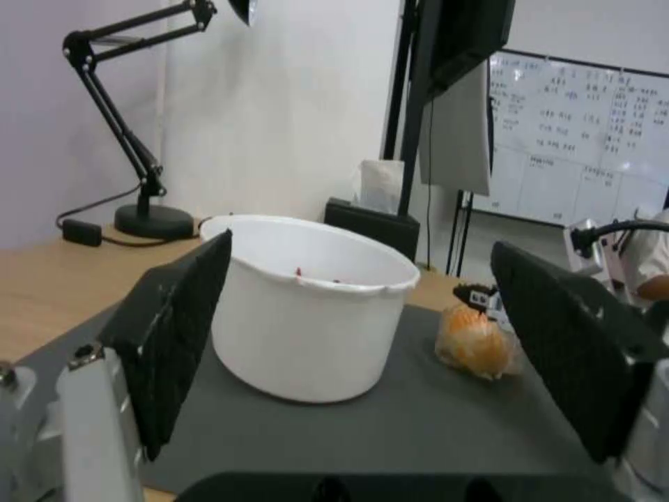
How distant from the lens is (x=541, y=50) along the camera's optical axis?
8.587 ft

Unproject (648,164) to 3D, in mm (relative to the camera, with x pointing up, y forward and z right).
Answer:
(515, 2663, 2484)

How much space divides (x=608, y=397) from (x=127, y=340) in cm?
11.4

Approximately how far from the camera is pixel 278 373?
29.5 cm

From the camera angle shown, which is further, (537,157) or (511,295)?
(537,157)

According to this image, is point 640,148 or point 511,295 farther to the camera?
point 640,148

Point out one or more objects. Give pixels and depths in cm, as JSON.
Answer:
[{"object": "bowl", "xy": [306, 314], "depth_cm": 27.6}, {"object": "bun", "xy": [478, 345], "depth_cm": 39.3}]

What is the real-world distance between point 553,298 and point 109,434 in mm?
112

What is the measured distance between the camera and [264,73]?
31.66 inches

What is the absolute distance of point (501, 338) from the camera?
0.400 metres

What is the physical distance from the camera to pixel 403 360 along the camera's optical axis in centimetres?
41.0

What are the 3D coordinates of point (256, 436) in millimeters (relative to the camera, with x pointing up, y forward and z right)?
(-108, 263, -61)

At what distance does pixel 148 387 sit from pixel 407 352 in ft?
1.261

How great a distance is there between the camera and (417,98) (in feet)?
2.974

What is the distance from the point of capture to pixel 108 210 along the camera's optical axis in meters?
0.824

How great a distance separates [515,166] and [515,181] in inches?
3.47

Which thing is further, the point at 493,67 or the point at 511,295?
the point at 493,67

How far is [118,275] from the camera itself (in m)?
0.464
